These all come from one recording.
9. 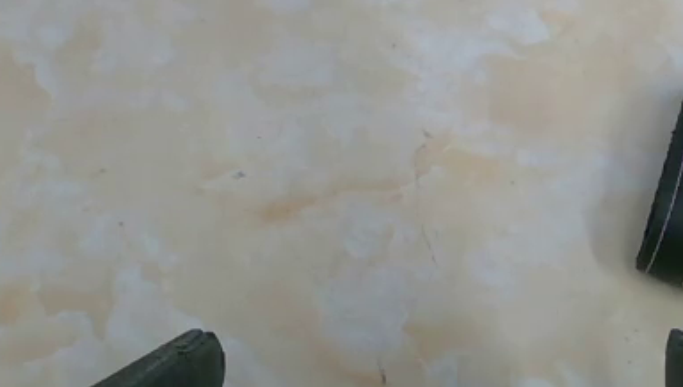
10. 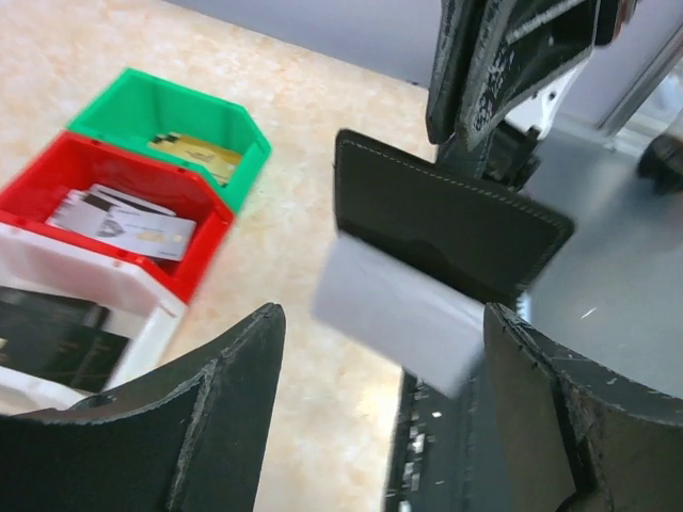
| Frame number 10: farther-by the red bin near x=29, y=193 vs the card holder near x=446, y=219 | 27cm. |
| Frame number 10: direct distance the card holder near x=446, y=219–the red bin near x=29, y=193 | 43cm. |
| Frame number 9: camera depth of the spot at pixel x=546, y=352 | 20cm. |
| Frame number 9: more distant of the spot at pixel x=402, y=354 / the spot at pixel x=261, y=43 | The spot at pixel x=261, y=43. |
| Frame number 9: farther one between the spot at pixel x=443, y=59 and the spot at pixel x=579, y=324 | The spot at pixel x=443, y=59. |
